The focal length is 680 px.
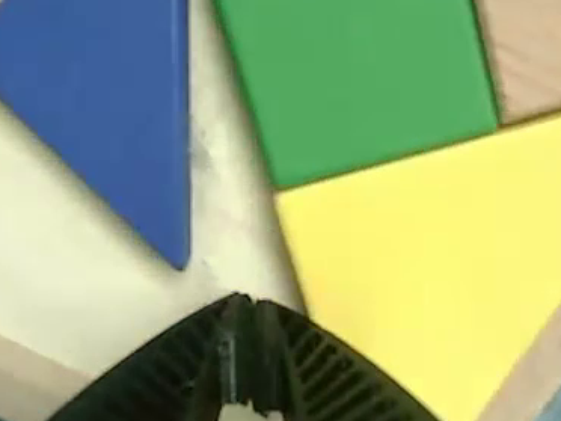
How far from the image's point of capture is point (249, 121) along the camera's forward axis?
0.11 metres

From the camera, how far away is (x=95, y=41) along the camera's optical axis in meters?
0.10

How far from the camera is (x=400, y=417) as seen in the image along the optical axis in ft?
0.30

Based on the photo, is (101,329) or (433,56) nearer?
(433,56)

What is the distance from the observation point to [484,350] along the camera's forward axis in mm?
111

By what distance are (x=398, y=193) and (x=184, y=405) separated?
44mm

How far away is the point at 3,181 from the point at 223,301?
41mm

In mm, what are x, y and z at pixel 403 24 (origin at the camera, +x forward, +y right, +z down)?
(97, 18, -27)

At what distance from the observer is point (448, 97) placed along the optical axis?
3.94 inches

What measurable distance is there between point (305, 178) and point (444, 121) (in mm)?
23

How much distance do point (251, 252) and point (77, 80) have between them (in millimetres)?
39

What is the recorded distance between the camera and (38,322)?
0.398 ft

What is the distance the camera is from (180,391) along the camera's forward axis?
0.322ft

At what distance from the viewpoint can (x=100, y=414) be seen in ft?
0.30

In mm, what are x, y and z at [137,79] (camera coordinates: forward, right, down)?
(102, -21, -20)

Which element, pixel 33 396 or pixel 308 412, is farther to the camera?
pixel 33 396

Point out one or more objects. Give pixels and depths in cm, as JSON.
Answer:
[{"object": "large blue triangle", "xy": [97, 71], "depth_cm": 10.3}, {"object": "green square", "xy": [355, 35], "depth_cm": 9.8}, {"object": "large yellow triangle", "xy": [460, 260], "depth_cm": 10.7}]
